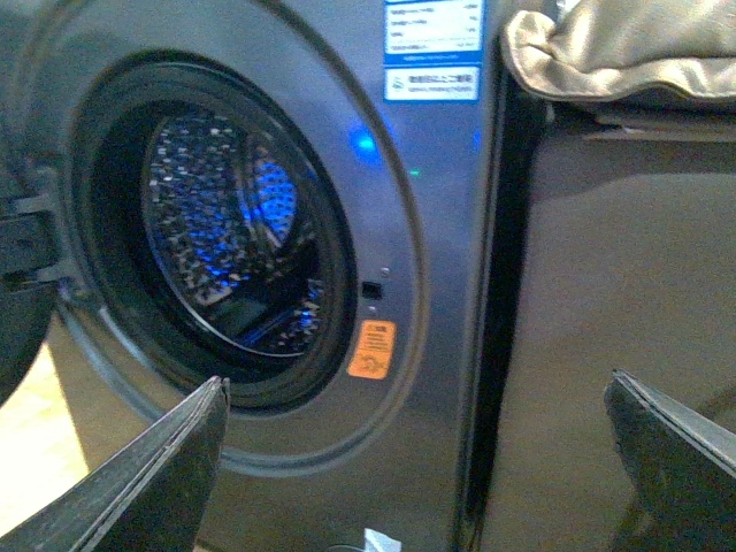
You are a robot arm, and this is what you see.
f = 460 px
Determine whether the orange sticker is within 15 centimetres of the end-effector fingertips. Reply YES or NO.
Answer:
NO
